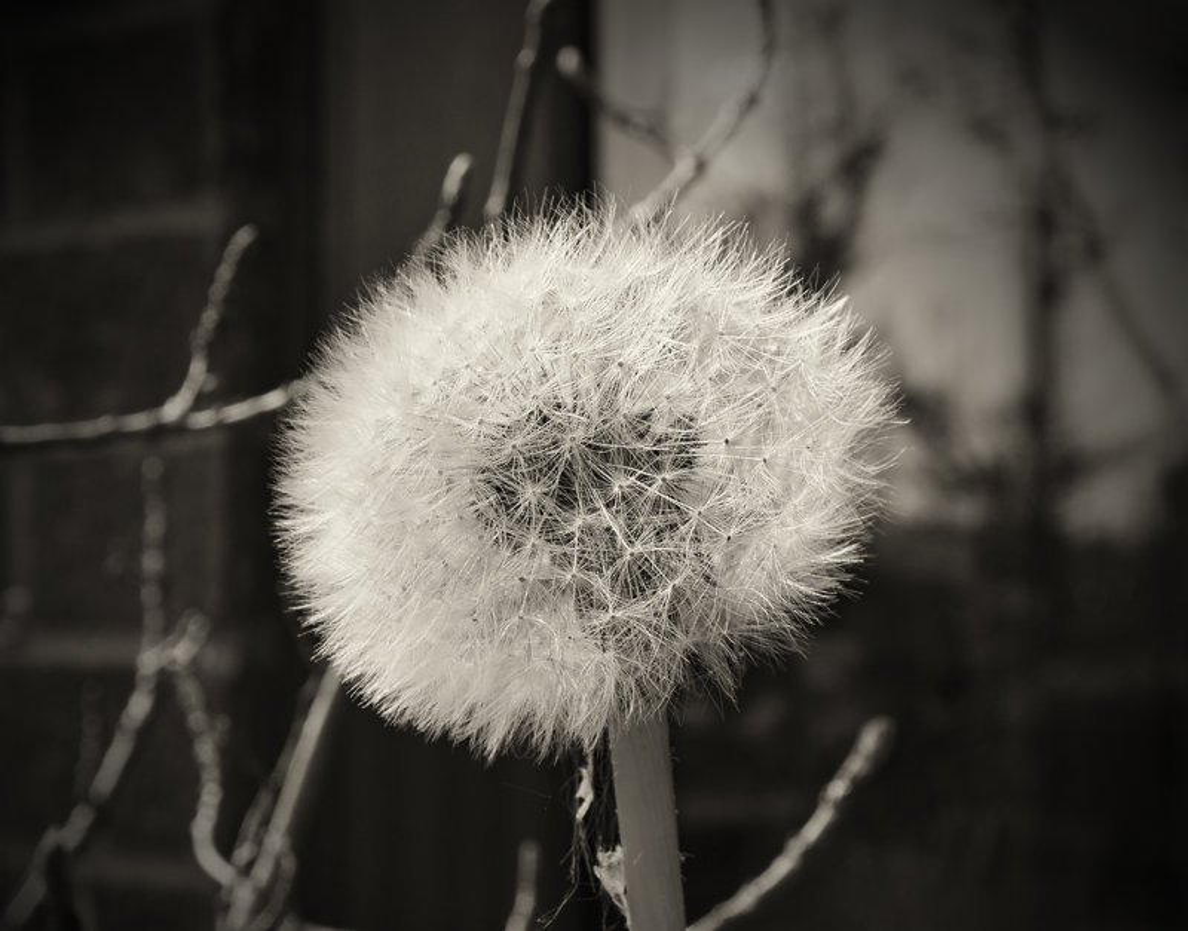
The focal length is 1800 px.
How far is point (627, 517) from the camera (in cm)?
13.4
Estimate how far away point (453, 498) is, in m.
0.136
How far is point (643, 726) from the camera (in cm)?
13.0
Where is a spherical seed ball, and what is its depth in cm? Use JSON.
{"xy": [578, 477], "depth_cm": 13.3}
